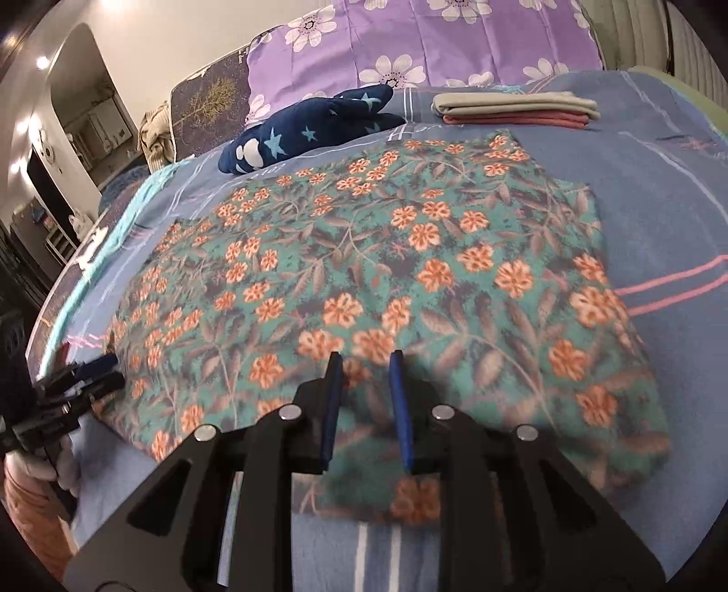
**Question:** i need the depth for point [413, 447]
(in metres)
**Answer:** approx. 0.067 metres

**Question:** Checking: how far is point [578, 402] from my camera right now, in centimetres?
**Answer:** approx. 8.0 centimetres

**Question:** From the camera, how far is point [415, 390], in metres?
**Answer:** approx. 0.090 metres

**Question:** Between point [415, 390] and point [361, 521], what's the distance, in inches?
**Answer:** approx. 2.2 inches

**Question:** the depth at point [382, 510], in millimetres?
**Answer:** approx. 79 millimetres

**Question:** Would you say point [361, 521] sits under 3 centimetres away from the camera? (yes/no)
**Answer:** no

